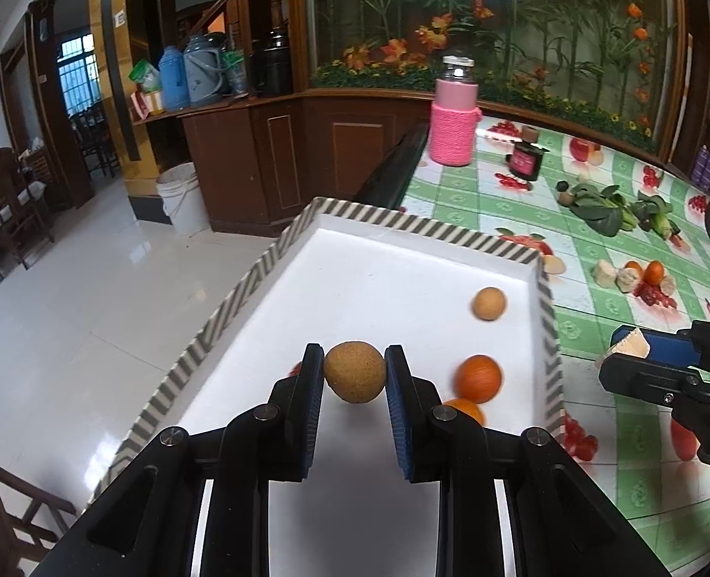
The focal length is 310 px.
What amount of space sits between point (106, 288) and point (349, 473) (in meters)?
1.866

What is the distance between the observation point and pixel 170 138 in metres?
1.506

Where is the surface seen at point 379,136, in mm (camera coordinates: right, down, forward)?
(108, -667, 1255)

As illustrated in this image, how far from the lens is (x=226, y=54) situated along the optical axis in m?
1.080

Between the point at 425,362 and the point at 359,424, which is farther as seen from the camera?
the point at 425,362

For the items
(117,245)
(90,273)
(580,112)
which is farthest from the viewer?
(117,245)

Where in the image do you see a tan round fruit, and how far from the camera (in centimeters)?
[489,303], 22.4 centimeters

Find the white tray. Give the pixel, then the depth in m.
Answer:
[387,265], 0.280 m

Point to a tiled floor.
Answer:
[53,315]

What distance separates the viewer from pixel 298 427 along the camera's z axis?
77 millimetres

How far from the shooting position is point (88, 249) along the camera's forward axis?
1.648m

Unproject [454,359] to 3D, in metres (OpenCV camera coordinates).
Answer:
(0.070, 0.051, 0.210)

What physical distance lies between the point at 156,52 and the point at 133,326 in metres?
1.538

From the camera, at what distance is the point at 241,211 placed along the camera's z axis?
153.2cm

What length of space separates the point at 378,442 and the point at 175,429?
13.0cm

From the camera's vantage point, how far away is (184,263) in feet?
4.873

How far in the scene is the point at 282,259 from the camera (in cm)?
25.6

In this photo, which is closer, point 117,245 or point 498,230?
point 498,230

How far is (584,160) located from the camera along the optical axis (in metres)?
0.493

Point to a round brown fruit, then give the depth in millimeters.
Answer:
(354, 372), 108 millimeters

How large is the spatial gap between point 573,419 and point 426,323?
0.142 metres
